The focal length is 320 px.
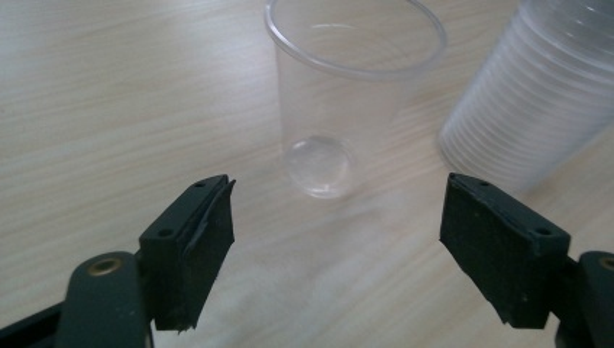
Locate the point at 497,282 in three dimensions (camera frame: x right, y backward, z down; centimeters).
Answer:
(4.7, -7.7, 2.6)

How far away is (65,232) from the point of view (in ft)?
0.51

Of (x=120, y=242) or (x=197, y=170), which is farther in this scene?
(x=197, y=170)

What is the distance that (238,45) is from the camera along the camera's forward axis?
0.26 meters

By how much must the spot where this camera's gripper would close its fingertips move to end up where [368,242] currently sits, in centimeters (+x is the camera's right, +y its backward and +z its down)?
(2.4, -5.7, 3.0)

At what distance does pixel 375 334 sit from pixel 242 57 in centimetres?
21.4

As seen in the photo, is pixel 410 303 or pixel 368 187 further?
pixel 368 187

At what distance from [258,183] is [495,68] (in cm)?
14.3

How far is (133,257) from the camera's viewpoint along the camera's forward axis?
66 millimetres

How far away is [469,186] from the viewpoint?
0.09m

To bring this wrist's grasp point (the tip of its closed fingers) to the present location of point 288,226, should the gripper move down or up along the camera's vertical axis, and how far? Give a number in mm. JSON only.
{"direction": "down", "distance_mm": 21}

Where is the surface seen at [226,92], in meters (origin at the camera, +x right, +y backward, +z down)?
(-0.058, -0.225, -0.059)

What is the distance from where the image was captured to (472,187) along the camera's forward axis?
0.09 m

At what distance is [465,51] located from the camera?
0.30m

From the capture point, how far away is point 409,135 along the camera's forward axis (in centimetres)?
22.2

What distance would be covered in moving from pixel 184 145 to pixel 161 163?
1.7cm

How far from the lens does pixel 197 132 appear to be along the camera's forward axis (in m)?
0.20

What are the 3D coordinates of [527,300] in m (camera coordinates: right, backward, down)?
(0.049, -0.069, 0.028)

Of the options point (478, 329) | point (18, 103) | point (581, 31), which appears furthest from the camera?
point (18, 103)

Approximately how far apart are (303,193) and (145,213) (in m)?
0.09

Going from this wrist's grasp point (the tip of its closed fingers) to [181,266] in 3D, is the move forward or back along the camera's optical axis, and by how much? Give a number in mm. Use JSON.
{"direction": "back", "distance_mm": 47}

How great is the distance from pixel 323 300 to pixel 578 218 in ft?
0.57

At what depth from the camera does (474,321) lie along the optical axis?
0.15 meters

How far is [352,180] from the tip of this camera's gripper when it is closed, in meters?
0.08

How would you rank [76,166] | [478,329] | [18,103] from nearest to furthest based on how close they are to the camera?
[478,329]
[76,166]
[18,103]

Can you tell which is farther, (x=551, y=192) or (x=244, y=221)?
(x=551, y=192)

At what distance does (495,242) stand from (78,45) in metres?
0.29
